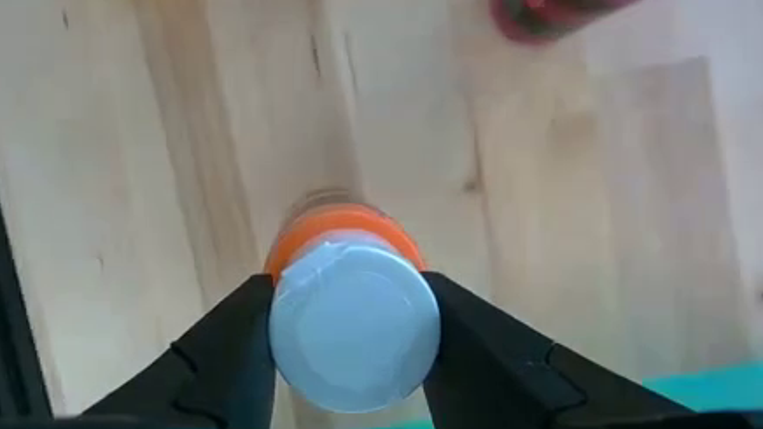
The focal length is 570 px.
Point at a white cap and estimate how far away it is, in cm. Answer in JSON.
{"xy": [354, 309], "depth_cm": 8.9}
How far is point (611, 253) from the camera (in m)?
0.215
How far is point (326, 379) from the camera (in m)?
0.089
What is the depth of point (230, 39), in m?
0.214
